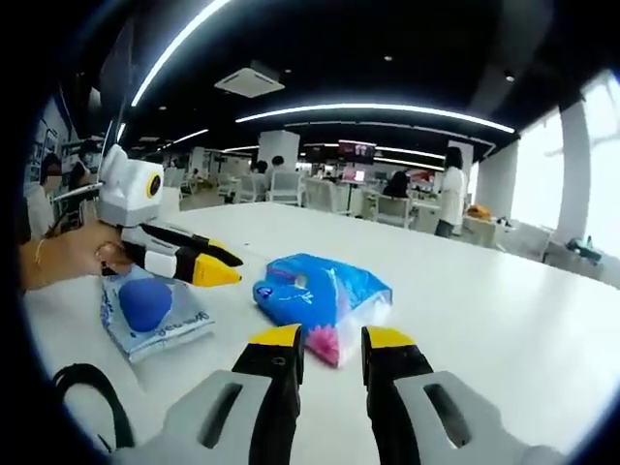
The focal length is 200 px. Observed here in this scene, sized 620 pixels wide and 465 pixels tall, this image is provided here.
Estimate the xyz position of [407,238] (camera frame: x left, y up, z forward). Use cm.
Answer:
(-27.6, -1.0, 68.4)

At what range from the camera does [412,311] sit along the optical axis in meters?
0.261

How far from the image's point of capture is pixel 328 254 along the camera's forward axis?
0.454 m

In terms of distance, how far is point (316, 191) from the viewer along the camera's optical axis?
3035 mm

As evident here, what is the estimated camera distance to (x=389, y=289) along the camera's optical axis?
218 millimetres

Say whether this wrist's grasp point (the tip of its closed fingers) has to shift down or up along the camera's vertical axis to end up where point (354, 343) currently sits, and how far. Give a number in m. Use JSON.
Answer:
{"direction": "down", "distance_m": 0.044}

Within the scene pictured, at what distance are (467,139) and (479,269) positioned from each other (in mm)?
4977

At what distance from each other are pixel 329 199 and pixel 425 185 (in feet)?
9.710

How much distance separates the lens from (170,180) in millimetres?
1999

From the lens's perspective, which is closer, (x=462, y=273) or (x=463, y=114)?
(x=462, y=273)

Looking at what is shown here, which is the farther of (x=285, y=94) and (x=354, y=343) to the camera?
(x=285, y=94)

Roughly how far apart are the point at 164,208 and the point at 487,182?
5.383 metres

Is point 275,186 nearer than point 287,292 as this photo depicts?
No

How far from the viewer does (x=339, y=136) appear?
15.872 ft

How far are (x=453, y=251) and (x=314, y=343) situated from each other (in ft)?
1.989

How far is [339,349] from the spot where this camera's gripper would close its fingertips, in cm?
4.9

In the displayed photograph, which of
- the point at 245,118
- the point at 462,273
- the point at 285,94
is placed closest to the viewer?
the point at 462,273

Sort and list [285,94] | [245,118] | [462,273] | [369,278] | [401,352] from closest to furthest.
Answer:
[401,352] < [369,278] < [462,273] < [285,94] < [245,118]

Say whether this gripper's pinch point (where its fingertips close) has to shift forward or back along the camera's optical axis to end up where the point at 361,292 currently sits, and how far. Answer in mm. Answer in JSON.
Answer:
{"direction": "forward", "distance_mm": 65}

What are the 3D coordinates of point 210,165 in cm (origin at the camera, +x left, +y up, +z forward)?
(304.2, 183.3, 450.0)

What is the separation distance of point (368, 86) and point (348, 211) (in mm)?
2228

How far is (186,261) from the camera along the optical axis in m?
0.150

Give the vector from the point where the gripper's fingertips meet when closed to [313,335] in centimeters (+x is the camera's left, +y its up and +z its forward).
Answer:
(2.5, -3.5, 4.4)

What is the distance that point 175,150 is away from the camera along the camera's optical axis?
13.283ft

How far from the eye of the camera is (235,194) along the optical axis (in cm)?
376.2

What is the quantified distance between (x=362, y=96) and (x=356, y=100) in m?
0.209

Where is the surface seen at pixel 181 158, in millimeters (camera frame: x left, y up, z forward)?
(3904, 2066, 4192)
